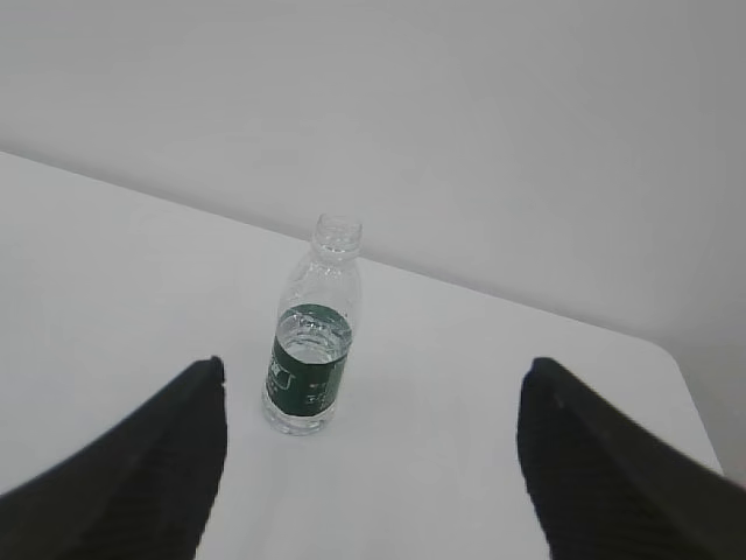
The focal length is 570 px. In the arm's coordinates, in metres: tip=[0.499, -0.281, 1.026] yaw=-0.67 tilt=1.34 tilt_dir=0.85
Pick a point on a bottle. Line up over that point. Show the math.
Bottle: at (310, 350)
Going straight down, the gripper lands: below the image
Gap right in the image ~ 0.011 m
Gap up in the image ~ 0.190 m
Image right, in the arm's axes = (cos(yaw), sin(yaw)) = (cos(-0.67), sin(-0.67)) = (0.784, -0.621)
Image up, in the arm's axes = (-sin(yaw), cos(yaw)) = (0.621, 0.784)
Move = gap right * image right + gap up * image up = 0.011 * (0.784, -0.621) + 0.190 * (0.621, 0.784) = (0.127, 0.142) m
New position = tip + move = (0.499, -0.281) + (0.127, 0.142) = (0.626, -0.139) m
Length of the move = sqrt(0.127**2 + 0.142**2) = 0.191 m
Lined up already (within 0.02 m)? 0.191 >= 0.02, so no
